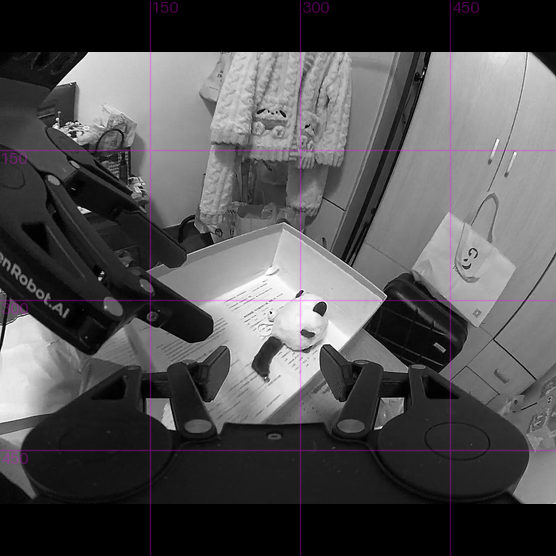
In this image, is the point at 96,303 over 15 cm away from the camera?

no

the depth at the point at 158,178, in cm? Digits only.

122.5

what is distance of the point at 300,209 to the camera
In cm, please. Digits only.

118.4

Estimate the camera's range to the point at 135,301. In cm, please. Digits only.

8.6

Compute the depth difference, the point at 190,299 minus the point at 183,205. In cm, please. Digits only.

-109.9

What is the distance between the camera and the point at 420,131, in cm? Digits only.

66.3

